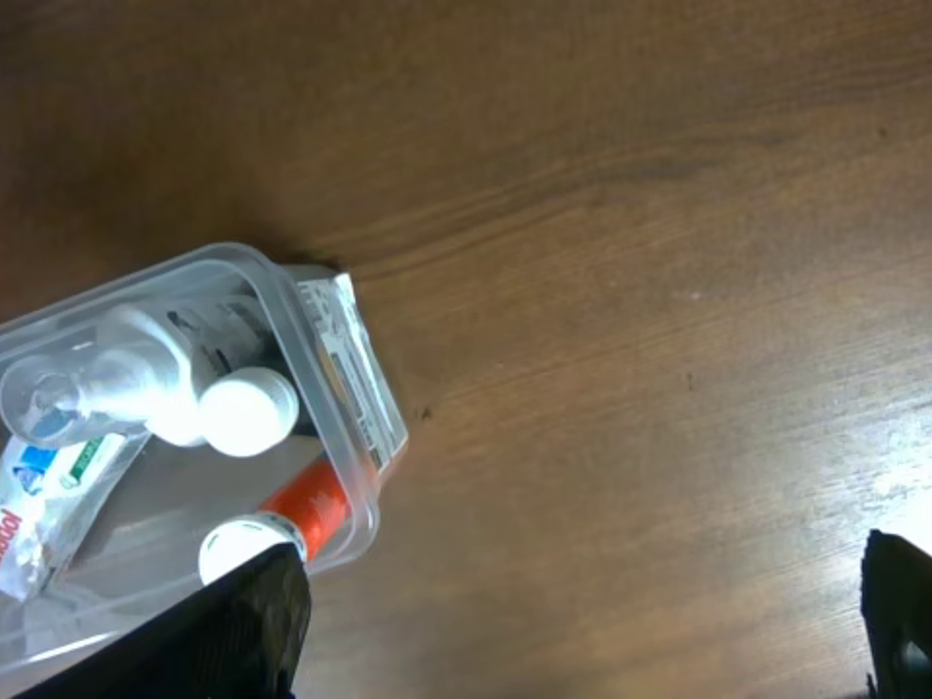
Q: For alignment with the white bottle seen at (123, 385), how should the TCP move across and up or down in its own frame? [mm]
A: 150 mm left, 30 mm down
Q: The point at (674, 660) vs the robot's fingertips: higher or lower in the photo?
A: lower
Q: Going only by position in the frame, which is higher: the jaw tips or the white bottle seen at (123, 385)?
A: the white bottle seen at (123, 385)
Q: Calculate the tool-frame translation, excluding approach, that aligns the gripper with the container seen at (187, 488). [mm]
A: 212 mm left, 149 mm down
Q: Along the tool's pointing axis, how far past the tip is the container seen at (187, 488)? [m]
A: 0.216 m
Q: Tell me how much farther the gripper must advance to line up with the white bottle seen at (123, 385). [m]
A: 0.117 m
